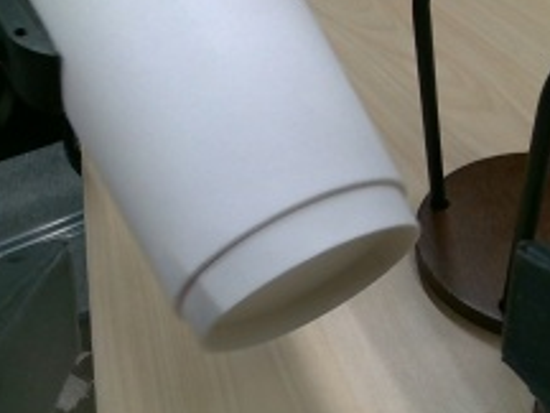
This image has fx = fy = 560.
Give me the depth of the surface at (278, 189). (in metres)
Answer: From the lens, the surface at (278, 189) is about 0.111 metres away.
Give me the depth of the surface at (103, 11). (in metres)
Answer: From the lens, the surface at (103, 11) is about 0.123 metres away.
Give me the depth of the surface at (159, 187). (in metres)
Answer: From the lens, the surface at (159, 187) is about 0.119 metres away.
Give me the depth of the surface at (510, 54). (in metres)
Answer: From the lens, the surface at (510, 54) is about 0.373 metres away.
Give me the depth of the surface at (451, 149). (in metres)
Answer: From the lens, the surface at (451, 149) is about 0.318 metres away.
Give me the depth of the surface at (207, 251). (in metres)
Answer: From the lens, the surface at (207, 251) is about 0.113 metres away.
